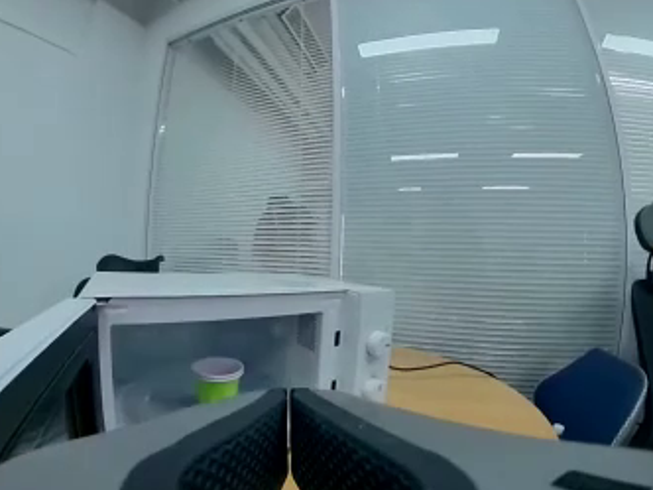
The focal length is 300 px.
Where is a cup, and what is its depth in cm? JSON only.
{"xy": [219, 378], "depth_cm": 39.1}
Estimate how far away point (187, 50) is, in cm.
168.4
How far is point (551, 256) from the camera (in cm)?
83.7
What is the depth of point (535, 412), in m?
0.471
